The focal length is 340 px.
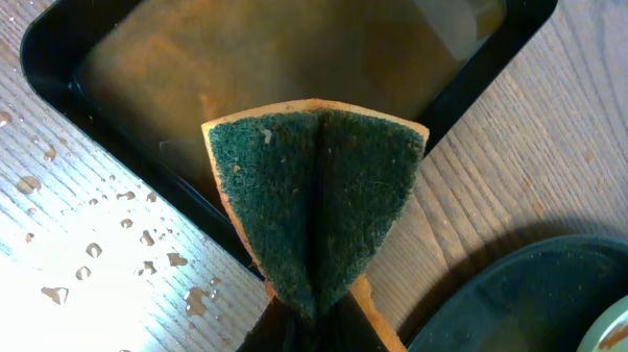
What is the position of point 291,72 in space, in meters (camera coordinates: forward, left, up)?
(0.219, 0.015, 0.067)

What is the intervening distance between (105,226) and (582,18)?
39.1 cm

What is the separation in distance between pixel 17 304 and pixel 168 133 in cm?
13.3

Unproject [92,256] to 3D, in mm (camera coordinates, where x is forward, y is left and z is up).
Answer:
(203, 135, -49)

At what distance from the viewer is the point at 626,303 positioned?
0.30 metres

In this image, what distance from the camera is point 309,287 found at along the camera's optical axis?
7.3cm

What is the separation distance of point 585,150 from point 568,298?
0.13 metres

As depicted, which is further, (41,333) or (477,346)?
(477,346)

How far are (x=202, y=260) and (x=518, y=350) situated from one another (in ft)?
0.91

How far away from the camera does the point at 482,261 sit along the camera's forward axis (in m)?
0.28

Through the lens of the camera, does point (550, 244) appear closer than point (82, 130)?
No

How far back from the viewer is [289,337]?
0.07 m

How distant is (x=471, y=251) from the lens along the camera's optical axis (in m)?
0.27

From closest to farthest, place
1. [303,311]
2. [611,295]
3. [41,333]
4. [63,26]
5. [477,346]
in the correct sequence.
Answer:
[303,311] < [63,26] < [41,333] < [477,346] < [611,295]

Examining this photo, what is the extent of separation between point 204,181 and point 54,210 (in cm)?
8.7

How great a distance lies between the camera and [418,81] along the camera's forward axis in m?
0.24

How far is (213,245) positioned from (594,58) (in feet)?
1.12

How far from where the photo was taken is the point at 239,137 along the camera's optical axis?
7.2 cm

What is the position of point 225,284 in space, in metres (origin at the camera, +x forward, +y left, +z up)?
(0.225, 0.059, -0.073)

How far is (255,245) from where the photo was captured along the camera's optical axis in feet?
0.24

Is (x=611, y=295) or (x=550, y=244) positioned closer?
(x=550, y=244)

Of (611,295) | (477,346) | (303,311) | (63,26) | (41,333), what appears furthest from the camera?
(611,295)

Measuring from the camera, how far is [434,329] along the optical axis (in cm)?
26.1
